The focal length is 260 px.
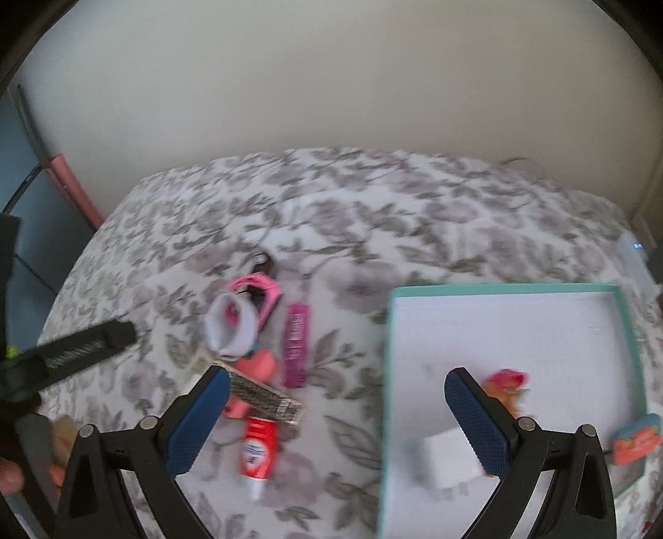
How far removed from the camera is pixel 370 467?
0.155m

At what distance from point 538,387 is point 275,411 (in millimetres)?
230

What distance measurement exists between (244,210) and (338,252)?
184 millimetres

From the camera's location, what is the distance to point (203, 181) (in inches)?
18.92

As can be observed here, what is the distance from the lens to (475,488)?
0.122m

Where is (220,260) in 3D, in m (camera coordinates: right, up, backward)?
(-0.143, 0.014, -0.314)

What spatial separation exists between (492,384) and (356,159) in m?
0.377

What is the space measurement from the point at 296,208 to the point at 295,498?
0.331 metres

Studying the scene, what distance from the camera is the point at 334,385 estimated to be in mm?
202

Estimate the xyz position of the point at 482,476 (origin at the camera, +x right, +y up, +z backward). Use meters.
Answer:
(0.118, -0.157, -0.126)

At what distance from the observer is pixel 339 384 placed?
202 mm

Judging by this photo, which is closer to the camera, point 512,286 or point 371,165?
point 512,286

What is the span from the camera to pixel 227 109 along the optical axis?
0.455 metres

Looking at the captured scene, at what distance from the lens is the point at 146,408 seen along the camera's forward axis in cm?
20.6

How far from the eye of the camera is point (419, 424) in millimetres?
166

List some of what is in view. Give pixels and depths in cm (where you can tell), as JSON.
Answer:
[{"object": "teal tray", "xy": [626, 328]}, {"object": "white ring", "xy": [230, 328]}, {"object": "white plug block", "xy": [447, 461], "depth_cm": 12.5}, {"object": "red tube", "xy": [258, 450], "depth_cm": 16.1}, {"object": "flat metal strip", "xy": [263, 397], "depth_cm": 18.0}, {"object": "orange case", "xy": [637, 437]}]

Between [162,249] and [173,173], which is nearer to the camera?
[162,249]

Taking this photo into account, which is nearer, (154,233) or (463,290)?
(463,290)
